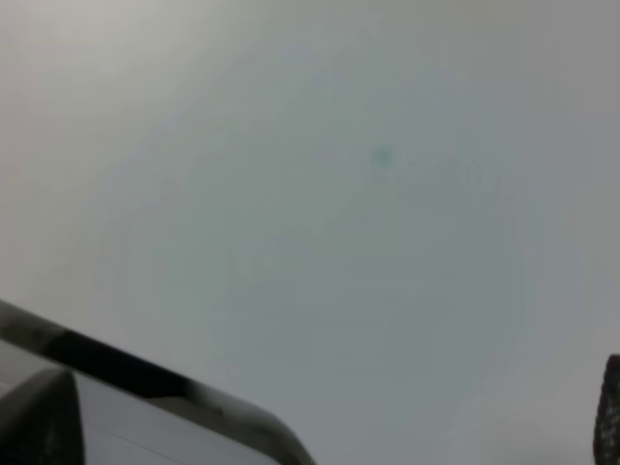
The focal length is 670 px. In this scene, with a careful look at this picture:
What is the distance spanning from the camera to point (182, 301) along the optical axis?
1.237 ft

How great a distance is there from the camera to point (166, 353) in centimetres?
38.0

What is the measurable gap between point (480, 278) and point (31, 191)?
0.250 meters

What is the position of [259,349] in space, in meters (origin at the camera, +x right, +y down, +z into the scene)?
(-0.028, 0.065, 0.376)

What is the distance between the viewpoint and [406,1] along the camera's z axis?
35.0 centimetres

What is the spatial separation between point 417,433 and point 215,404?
0.114 m

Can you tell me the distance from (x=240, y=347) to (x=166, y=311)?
46mm

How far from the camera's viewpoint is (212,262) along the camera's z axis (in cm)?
37.4

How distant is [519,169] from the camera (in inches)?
14.00

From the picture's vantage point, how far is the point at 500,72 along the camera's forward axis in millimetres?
352

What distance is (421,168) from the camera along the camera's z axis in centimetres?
35.9

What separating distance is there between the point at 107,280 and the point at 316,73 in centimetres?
16.2

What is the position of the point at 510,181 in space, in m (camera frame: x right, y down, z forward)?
(0.105, -0.027, 0.357)

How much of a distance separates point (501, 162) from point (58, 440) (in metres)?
0.289

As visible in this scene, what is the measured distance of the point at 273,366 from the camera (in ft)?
1.235

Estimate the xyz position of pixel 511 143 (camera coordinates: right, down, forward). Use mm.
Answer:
(105, -46, 355)

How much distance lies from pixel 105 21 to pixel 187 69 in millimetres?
51

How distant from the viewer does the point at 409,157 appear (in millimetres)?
358
